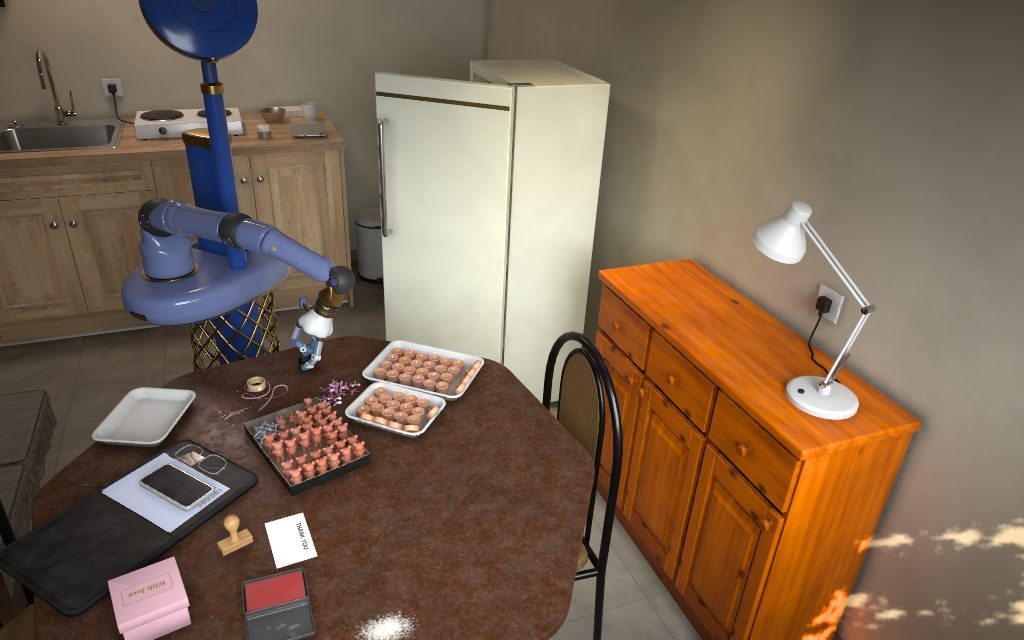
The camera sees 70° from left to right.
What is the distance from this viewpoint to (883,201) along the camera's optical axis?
69.90 inches

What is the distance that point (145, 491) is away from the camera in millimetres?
1509

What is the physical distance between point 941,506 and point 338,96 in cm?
339.7

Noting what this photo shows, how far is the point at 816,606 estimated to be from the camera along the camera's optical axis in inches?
79.07

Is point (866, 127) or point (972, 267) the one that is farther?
point (866, 127)

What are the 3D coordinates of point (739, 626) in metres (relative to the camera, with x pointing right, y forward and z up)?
(0.615, 1.961, -0.829)

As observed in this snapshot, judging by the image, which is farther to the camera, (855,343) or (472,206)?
(472,206)

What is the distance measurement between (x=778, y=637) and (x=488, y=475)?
1.03 m

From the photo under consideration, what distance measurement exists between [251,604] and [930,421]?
155.4cm

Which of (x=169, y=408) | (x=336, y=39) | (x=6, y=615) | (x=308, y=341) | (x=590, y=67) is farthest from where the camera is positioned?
(x=336, y=39)

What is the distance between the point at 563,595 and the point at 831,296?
114.5 cm

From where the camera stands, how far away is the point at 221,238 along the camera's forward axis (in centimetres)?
190.6

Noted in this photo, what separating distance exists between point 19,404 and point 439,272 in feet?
4.75

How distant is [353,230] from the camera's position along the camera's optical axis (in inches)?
170.73

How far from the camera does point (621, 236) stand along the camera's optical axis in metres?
3.00

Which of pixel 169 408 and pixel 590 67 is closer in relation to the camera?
pixel 169 408

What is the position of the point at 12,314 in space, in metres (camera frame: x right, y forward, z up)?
(-2.273, 3.299, 0.025)

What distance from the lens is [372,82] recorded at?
156.59 inches

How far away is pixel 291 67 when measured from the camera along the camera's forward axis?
12.440 feet

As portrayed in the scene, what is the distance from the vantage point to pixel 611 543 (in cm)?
250.3

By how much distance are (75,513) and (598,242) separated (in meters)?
2.27

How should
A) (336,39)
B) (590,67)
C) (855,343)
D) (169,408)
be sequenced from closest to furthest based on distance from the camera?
(169,408) < (855,343) < (590,67) < (336,39)

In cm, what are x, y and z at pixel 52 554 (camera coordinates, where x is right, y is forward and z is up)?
(-85.7, 135.3, -43.8)
